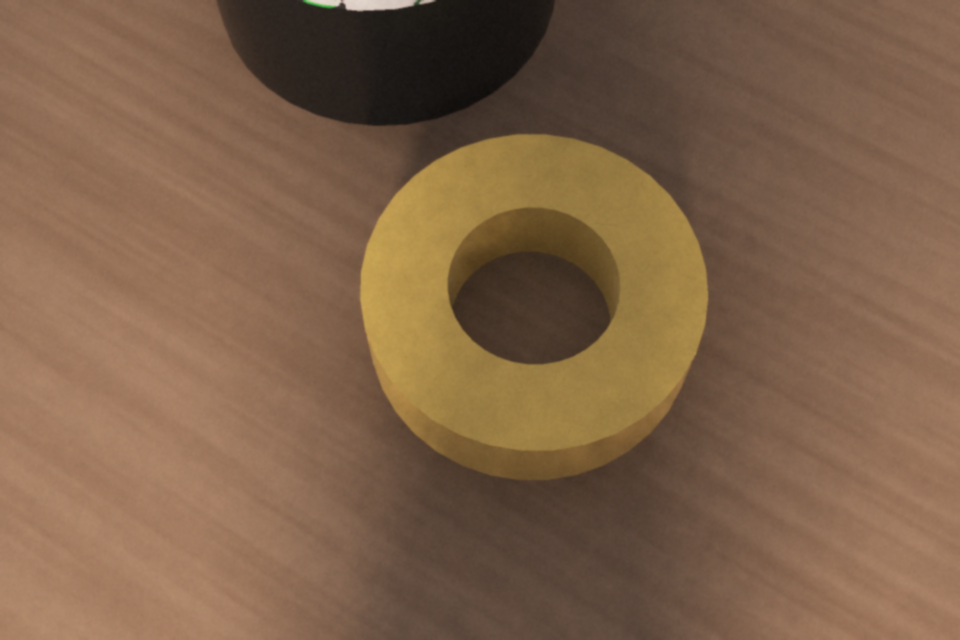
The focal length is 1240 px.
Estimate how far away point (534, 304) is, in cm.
24.8
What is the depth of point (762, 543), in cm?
22.9
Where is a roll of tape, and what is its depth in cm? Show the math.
Position in the image: (566, 222)
Edges: (508, 136), (564, 476)
Apparent size = √((564 - 508)² + (476 - 136)²) = 345 px
True size ≈ 6.6 cm
Distance = focal length · true size / apparent size = 1240 · 6.6 / 345 = 23.7 cm
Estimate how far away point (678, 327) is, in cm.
22.6
